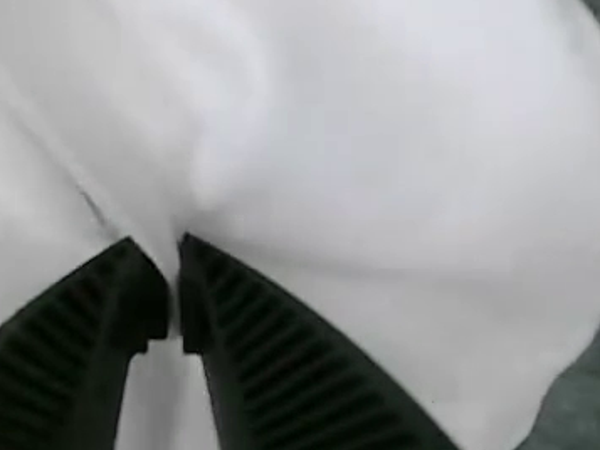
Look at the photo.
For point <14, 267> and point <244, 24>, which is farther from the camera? Point <14, 267> is the farther one.
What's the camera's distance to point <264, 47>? The depth is 12.0 centimeters.
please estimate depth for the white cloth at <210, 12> Roughly 11.7 centimeters from the viewpoint.
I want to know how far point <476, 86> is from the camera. About 12.5 centimeters from the camera.
